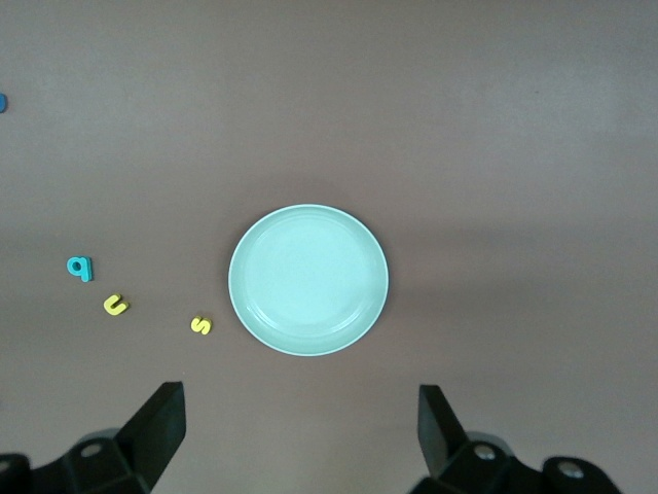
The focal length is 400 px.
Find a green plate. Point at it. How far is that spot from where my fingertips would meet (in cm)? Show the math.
Where the fingertips would meet: pixel (305, 393), depth ~ 16.4 cm
Green plate: pixel (309, 279), depth ~ 51.6 cm
Ahead = object depth - fingertip depth = 51.6 - 16.4 = 35.2 cm
Right of the fingertips ~ -1.7 cm
Down from the fingertips ~ -2.0 cm
Total distance = sqrt(ahead**2 + right**2 + down**2) = sqrt(35.2**2 + (-1.7)**2 + (-2.0)**2) = 35.3 cm
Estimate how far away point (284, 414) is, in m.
0.563
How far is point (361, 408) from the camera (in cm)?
56.6
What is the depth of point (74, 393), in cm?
54.0
